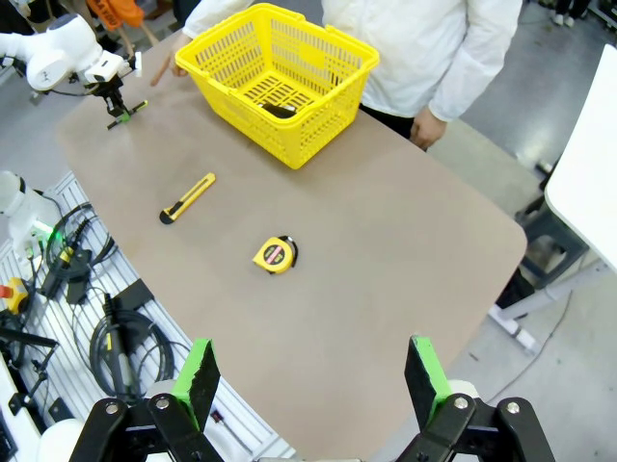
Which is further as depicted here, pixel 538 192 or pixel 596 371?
pixel 538 192

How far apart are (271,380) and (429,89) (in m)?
0.693

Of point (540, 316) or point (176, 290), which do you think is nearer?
point (176, 290)

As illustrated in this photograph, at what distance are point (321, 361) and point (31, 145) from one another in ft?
9.403

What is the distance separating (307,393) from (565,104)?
267.3 centimetres

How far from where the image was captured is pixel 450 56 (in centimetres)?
62.0

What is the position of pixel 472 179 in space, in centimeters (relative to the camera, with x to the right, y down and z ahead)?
(89.5, -33.0, 175.2)

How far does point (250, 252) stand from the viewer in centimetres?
64.0

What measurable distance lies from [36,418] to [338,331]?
32.19 inches

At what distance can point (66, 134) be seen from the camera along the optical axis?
820 mm

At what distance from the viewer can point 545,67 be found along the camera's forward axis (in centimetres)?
210.3

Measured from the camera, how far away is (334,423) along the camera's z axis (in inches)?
20.28

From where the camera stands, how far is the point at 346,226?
64.8 centimetres

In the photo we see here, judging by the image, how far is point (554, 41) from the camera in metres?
2.256

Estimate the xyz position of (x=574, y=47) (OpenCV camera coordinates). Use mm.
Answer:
(2496, -1812, 2232)

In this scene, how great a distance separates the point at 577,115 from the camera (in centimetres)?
190.7

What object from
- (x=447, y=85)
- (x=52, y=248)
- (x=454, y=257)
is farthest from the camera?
(x=52, y=248)

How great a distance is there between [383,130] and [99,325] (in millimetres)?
804

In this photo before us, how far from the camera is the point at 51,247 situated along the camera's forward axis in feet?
2.641

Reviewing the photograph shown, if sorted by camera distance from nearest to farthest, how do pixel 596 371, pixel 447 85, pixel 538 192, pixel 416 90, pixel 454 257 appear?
1. pixel 454 257
2. pixel 447 85
3. pixel 416 90
4. pixel 596 371
5. pixel 538 192

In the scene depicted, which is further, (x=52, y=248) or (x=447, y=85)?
(x=52, y=248)

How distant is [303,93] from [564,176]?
677 mm

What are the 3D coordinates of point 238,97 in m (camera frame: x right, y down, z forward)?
(-0.118, -0.239, 0.549)
